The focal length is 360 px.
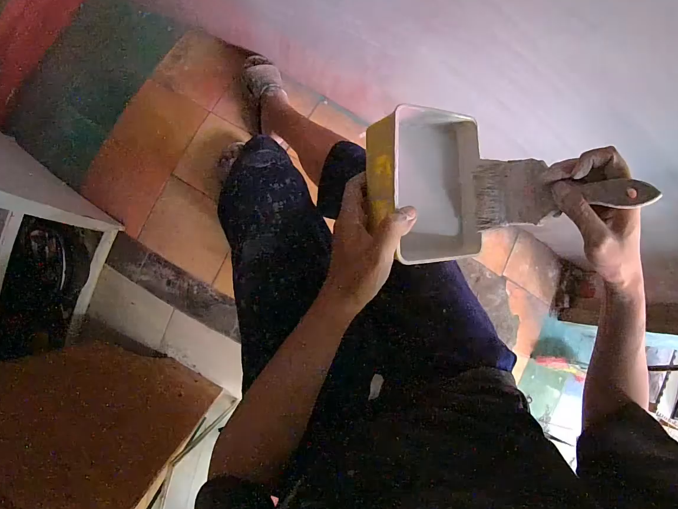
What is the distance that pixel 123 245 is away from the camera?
34.18 inches

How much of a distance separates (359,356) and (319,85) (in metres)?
0.755

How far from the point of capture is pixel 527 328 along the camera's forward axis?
105.5cm

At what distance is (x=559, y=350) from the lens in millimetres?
1066

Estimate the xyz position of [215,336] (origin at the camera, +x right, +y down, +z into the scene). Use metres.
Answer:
(-0.337, 0.220, 0.923)

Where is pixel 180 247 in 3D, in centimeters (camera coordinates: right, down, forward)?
(-41.9, -1.4, 89.2)

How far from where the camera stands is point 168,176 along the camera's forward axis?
87.7cm

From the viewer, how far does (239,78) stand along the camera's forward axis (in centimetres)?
89.4

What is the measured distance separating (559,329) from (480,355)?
870mm

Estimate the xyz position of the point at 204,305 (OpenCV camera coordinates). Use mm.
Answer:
(-359, 136, 914)

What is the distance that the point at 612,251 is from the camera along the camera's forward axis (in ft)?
0.822

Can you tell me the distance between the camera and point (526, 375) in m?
1.089

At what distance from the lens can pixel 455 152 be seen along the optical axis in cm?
38.8

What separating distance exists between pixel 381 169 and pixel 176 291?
742mm

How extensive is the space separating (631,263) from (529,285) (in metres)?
0.893

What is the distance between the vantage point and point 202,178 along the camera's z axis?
0.888 meters
